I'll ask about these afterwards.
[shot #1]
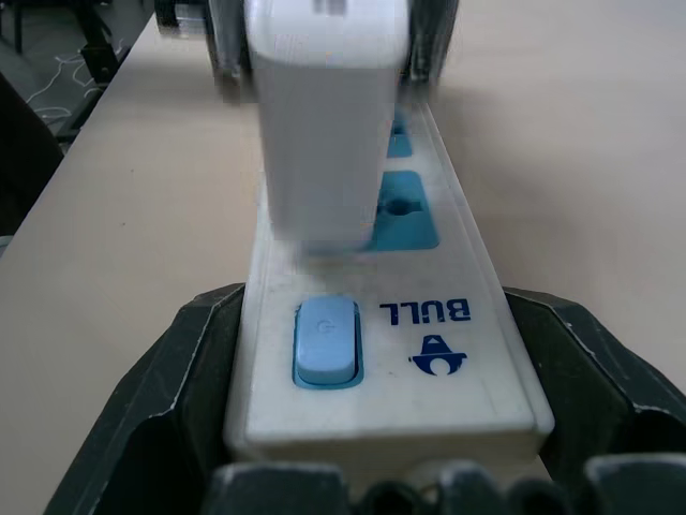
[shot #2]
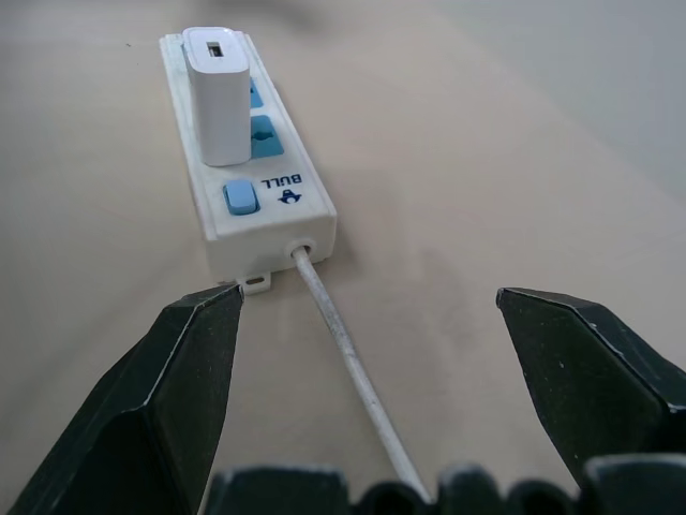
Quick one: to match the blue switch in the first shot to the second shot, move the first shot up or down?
Up.

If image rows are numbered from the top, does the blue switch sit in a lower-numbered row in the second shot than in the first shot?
Yes.

